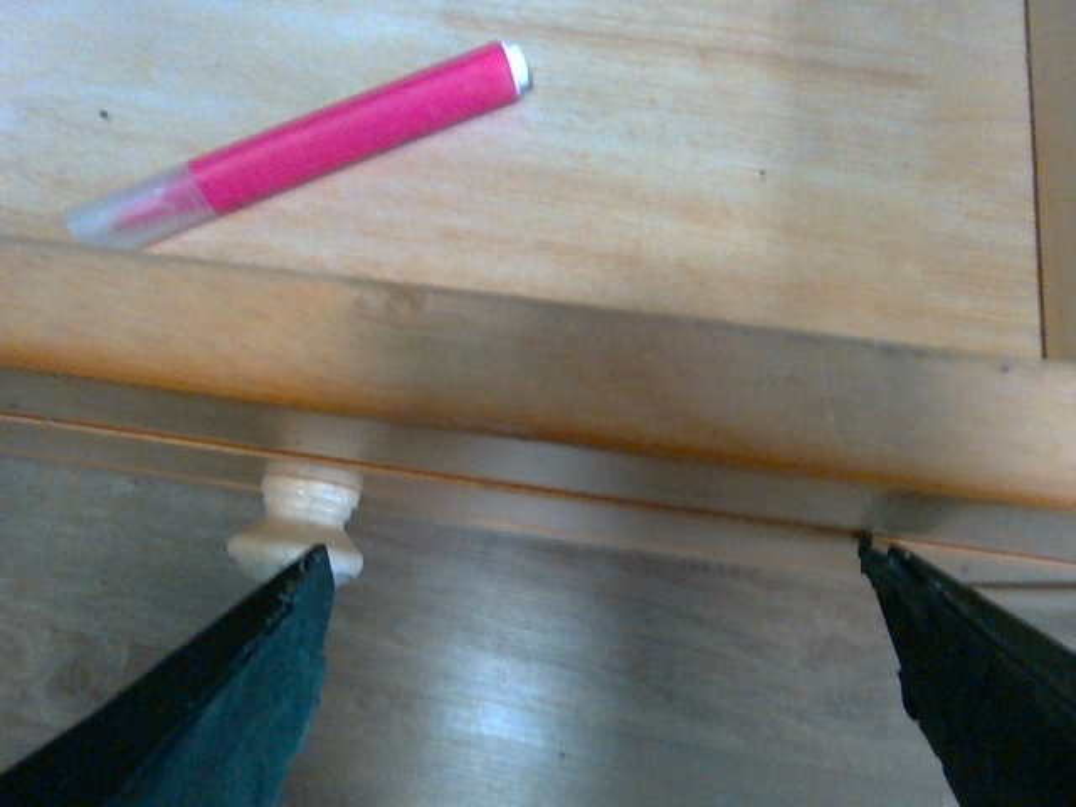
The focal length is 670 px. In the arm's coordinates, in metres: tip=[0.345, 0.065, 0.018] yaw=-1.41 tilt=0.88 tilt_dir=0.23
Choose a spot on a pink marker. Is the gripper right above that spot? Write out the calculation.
Pink marker: pixel (483, 79)
Spot straight below the gripper: (585, 637)
Offset right in the image ~ -0.029 m
Offset up in the image ~ 0.136 m
Image right, in the arm's axes = (cos(yaw), sin(yaw)) = (cos(-1.41), sin(-1.41)) = (0.160, -0.987)
Image up, in the arm's axes = (-sin(yaw), cos(yaw)) = (0.987, 0.160)
Move = offset right * image right + offset up * image up = -0.029 * (0.160, -0.987) + 0.136 * (0.987, 0.160) = (0.130, 0.050) m
Target = tip + move = (0.345, 0.065) + (0.130, 0.050) = (0.475, 0.115) m
Distance to move = sqrt(0.130**2 + 0.050**2) = 0.139 m
Lined up (within 0.02 m)? 0.139 >= 0.02, so no
